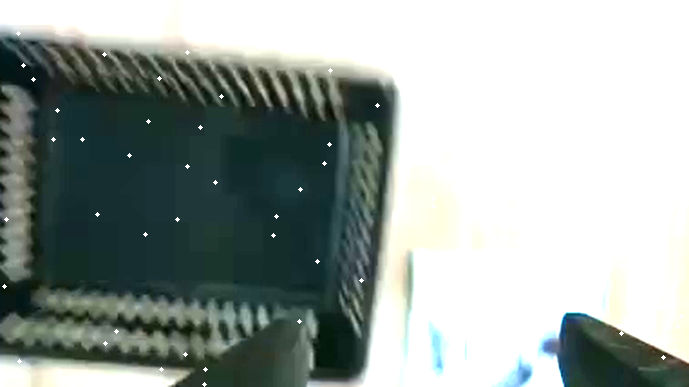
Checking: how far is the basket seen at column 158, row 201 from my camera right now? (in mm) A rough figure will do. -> about 247 millimeters
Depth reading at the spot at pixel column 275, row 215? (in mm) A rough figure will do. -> about 248 millimeters
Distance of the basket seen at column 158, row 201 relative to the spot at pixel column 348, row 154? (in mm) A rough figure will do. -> about 80 millimeters
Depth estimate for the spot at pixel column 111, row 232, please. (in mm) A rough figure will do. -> about 248 millimeters
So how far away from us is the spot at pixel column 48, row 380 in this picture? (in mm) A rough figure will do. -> about 256 millimeters
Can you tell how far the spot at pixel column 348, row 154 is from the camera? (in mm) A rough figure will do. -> about 245 millimeters
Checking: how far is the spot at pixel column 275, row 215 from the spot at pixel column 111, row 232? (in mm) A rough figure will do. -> about 68 millimeters
